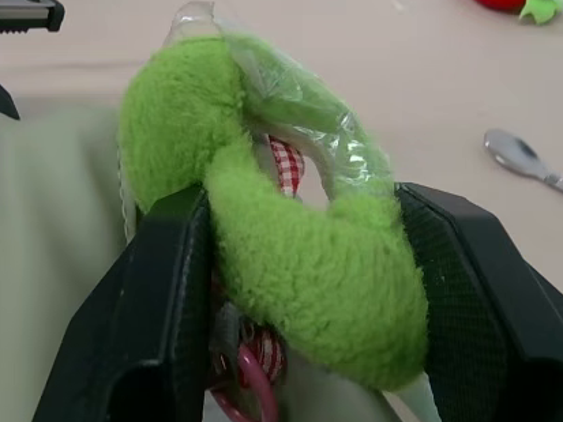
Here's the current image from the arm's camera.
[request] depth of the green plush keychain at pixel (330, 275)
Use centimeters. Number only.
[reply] 7.2
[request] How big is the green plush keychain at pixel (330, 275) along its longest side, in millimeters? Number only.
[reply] 62
